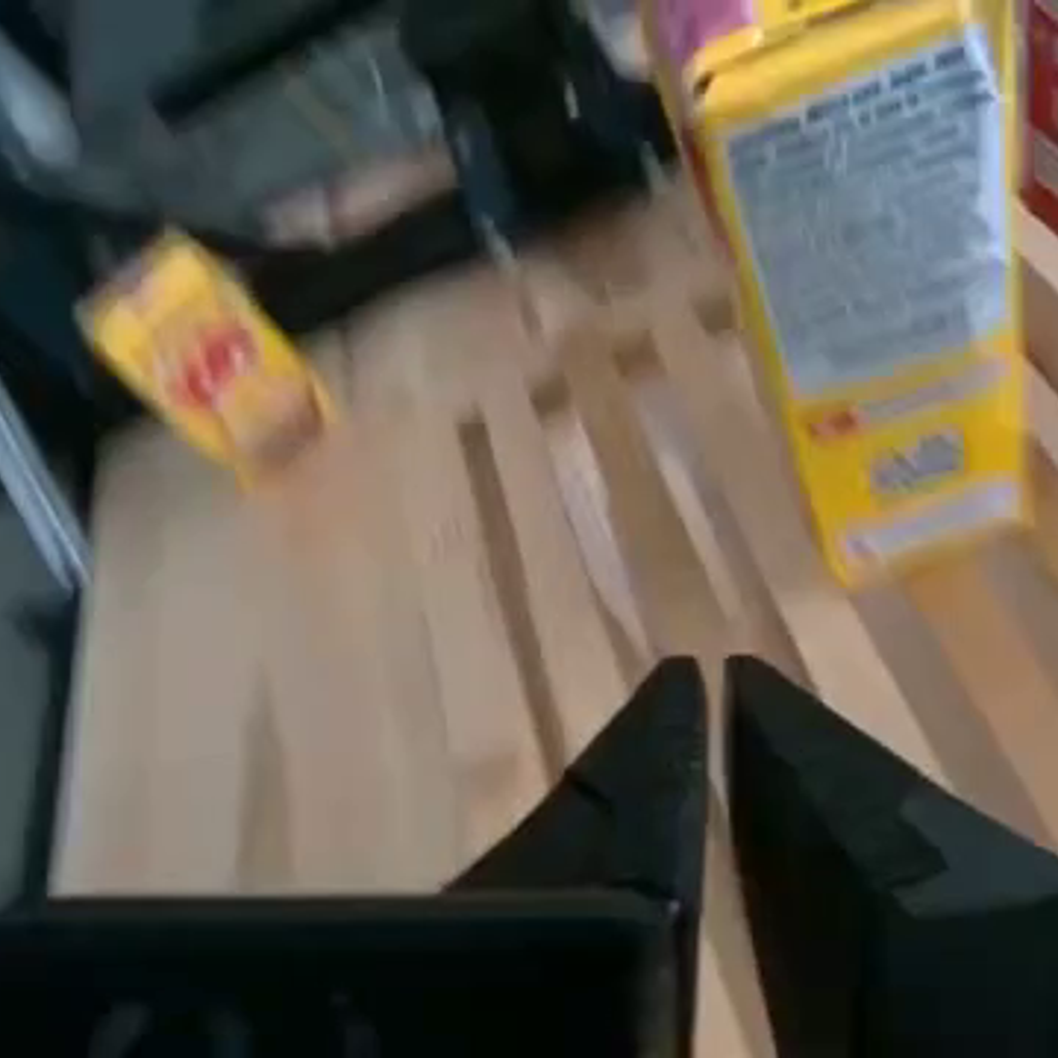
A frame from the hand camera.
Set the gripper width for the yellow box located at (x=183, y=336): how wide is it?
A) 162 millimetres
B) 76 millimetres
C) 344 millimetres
B
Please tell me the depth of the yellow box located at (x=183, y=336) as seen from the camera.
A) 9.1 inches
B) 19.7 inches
B
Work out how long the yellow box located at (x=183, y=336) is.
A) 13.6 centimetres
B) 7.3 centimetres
A
